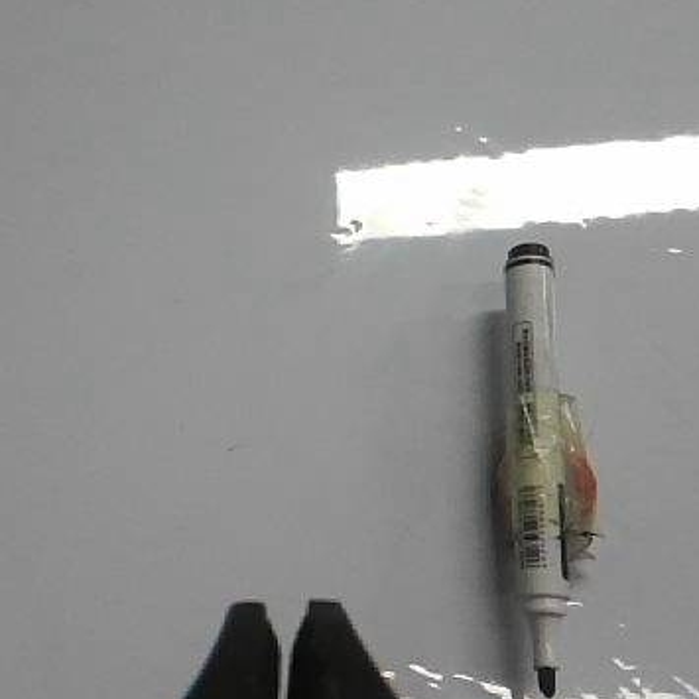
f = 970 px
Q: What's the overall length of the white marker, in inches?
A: around 5 inches
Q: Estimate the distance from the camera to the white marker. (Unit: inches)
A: around 11 inches
